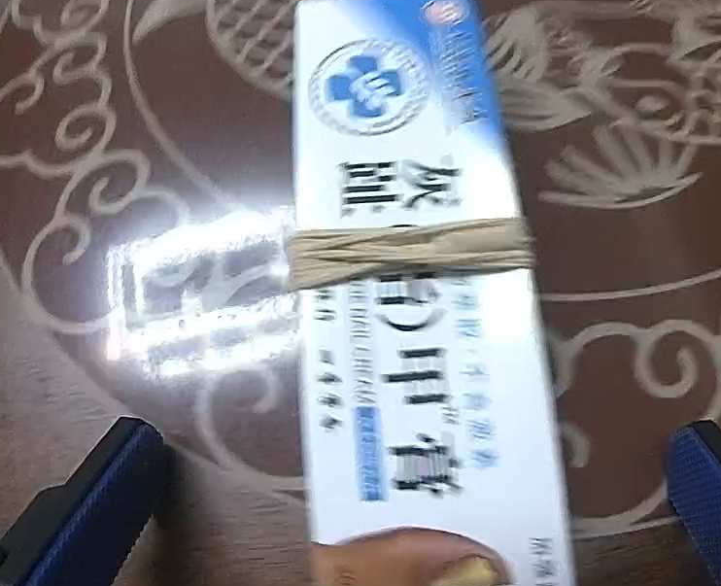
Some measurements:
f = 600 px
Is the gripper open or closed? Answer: The gripper is open, with its two jaws spread well apart.
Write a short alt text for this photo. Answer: A hand holds a white and blue box with a rubber band around it over a brown surface with pale swirling patterns, between two dark gripper jaws.
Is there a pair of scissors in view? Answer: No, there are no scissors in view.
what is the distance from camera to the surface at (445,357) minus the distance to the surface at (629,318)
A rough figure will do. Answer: -24mm.
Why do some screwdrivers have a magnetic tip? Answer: A magnetic tip holds a steel screw in place so it's less likely to fall while you're driving it.
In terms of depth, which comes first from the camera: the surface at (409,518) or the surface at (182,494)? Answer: The surface at (409,518).
